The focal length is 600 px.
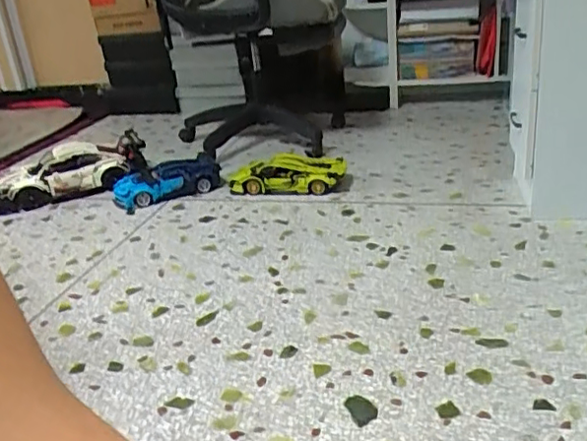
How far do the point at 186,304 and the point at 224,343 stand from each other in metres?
0.185

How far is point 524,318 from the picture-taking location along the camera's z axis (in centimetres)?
108.5

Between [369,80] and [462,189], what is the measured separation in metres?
1.121

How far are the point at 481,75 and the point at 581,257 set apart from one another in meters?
1.383

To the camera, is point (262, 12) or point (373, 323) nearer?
point (373, 323)

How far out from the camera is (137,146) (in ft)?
7.002

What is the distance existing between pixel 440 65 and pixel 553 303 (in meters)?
1.614

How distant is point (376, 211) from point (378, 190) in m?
0.183

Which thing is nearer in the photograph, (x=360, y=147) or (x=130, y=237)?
(x=130, y=237)

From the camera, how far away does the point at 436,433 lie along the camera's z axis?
0.856 meters

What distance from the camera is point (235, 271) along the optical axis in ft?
4.542

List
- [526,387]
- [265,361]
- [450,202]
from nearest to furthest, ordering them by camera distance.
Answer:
[526,387], [265,361], [450,202]

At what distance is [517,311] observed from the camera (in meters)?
1.102

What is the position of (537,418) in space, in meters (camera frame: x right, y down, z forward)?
(0.350, 0.285, 0.859)

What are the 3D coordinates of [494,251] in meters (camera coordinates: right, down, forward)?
(0.451, 0.069, 1.338)

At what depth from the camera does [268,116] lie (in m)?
2.431

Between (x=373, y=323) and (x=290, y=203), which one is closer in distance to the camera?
(x=373, y=323)

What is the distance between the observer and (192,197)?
1843 mm

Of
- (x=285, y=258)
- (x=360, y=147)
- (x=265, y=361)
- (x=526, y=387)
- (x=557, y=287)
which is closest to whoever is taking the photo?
(x=526, y=387)

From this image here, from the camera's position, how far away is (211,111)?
110.32 inches

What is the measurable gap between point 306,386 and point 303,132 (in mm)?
1349

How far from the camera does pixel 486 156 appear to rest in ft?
6.219

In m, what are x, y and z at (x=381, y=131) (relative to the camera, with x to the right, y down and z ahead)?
(0.343, -0.346, 2.323)
